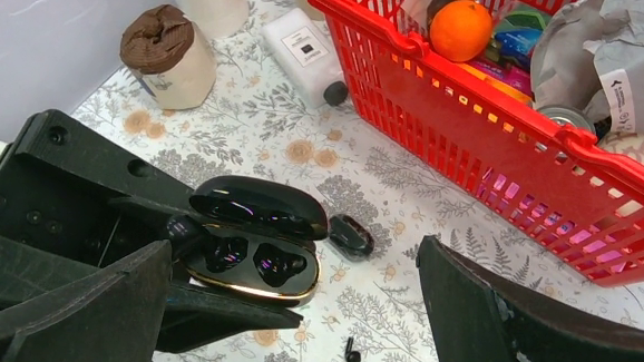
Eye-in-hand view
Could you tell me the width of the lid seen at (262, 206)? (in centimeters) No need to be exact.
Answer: About 2 centimeters across.
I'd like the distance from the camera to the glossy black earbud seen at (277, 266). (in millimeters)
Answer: 164 millimeters from the camera.
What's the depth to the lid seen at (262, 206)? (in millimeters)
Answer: Roughly 157 millimeters from the viewpoint.
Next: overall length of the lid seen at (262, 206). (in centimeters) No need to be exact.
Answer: Somewhere around 5 centimeters.
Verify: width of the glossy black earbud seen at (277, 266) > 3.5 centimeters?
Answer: no
